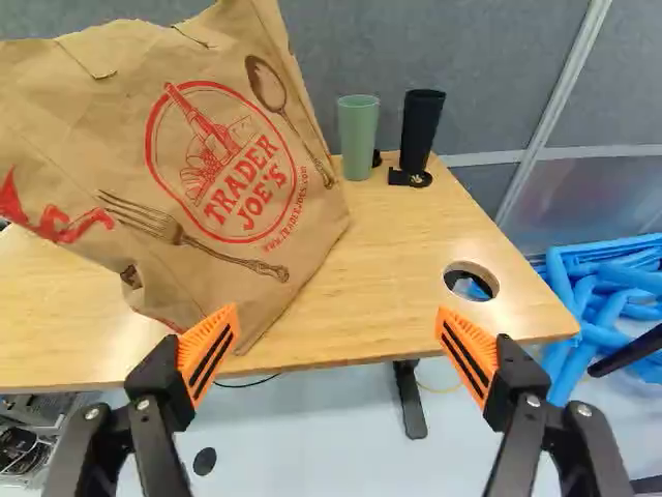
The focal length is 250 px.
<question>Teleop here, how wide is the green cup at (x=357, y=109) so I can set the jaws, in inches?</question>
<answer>Roughly 3.1 inches</answer>
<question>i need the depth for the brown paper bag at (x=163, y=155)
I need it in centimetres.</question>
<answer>Roughly 23.8 centimetres</answer>
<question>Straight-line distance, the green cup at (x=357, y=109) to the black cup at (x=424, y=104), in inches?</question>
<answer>Roughly 6.3 inches</answer>
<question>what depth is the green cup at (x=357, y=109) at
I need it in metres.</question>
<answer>Roughly 0.525 metres</answer>
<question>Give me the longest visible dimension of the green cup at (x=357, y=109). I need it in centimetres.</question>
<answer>Roughly 20.7 centimetres</answer>
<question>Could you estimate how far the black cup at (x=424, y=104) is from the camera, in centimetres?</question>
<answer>Roughly 55.7 centimetres</answer>
